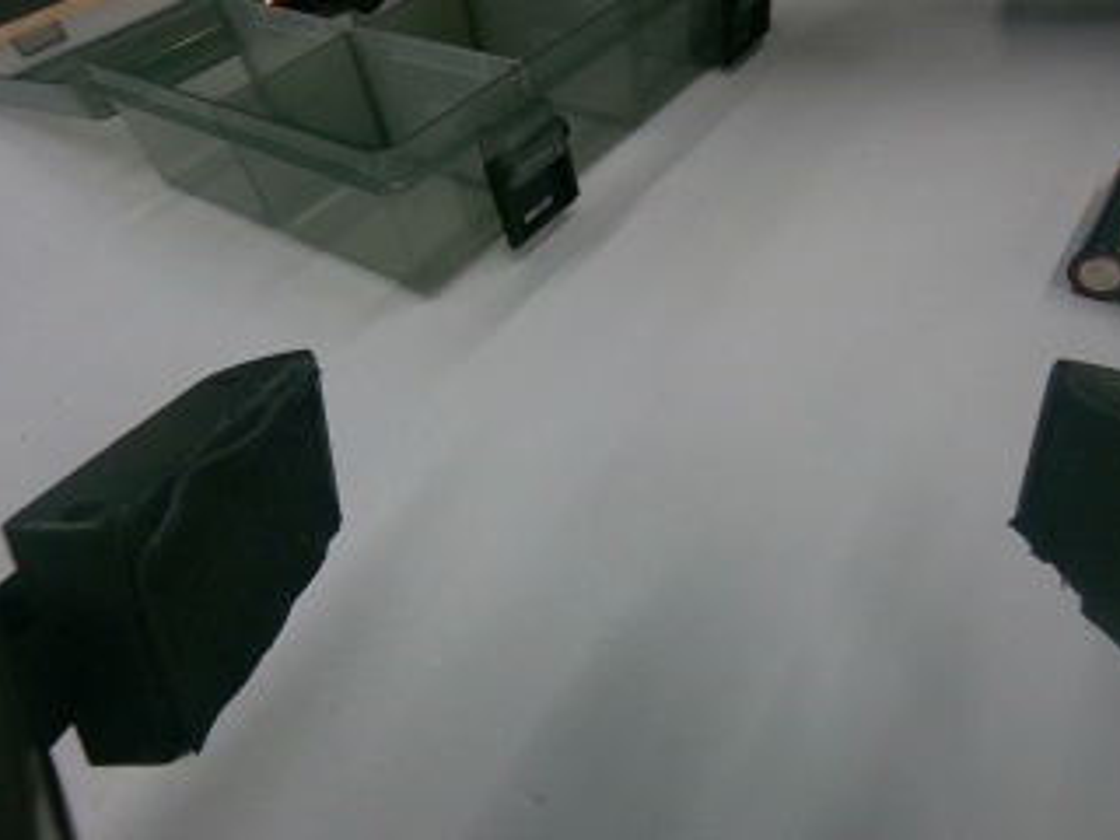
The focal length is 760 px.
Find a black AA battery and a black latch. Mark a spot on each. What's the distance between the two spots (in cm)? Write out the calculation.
Black AA battery: pixel (1104, 267), depth ≈ 17.0 cm
Black latch: pixel (526, 148), depth ≈ 18.8 cm
Offset across the image ≈ 13.7 cm
Depth offset = 18.8 - 17.0 = 1.8 cm
Distance = √(offset across the image² + depth offset²) = √(13.7² + 1.8²) = 13.8 cm
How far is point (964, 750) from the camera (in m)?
0.12
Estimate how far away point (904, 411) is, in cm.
16.0
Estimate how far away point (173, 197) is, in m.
0.24
